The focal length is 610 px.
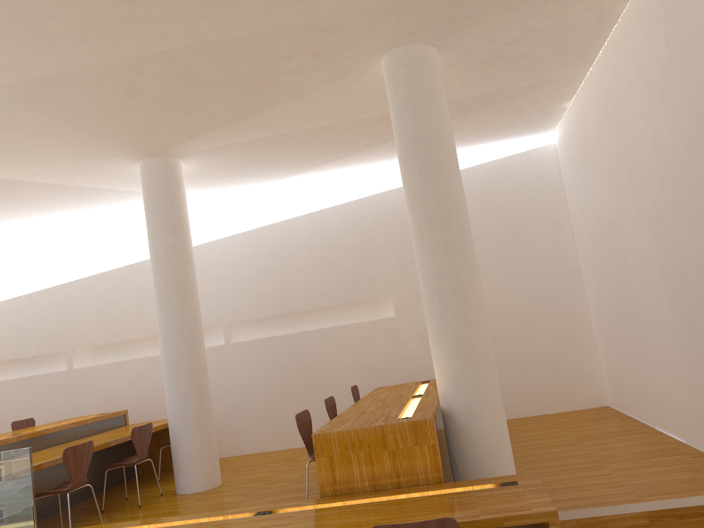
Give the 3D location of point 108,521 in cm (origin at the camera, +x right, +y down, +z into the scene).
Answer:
(-201, 212, 502)

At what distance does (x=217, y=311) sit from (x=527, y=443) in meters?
4.14

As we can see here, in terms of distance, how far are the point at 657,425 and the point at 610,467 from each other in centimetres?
131

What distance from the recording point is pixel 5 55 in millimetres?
3928

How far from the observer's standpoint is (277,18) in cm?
386

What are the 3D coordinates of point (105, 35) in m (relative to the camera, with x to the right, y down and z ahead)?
(-1.55, -1.43, 3.82)

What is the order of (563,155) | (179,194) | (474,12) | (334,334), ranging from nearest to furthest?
(474,12) → (179,194) → (563,155) → (334,334)

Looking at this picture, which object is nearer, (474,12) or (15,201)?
(474,12)

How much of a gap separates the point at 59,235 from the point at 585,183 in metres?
6.80

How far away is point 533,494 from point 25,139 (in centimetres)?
497

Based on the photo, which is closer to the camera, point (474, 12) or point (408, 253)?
point (474, 12)

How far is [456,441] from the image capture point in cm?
408

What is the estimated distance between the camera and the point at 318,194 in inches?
309

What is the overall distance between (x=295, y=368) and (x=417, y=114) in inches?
164

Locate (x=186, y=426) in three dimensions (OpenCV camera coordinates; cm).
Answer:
(-155, 153, 572)

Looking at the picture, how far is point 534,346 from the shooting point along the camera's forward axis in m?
7.10

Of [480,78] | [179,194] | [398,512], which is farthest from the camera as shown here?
[179,194]

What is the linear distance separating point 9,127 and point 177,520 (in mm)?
3515

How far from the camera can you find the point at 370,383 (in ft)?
24.2

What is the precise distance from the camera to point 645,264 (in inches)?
189

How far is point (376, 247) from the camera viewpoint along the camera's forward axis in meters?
7.54

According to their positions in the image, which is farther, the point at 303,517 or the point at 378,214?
the point at 378,214

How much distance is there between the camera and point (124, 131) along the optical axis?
5.39 metres
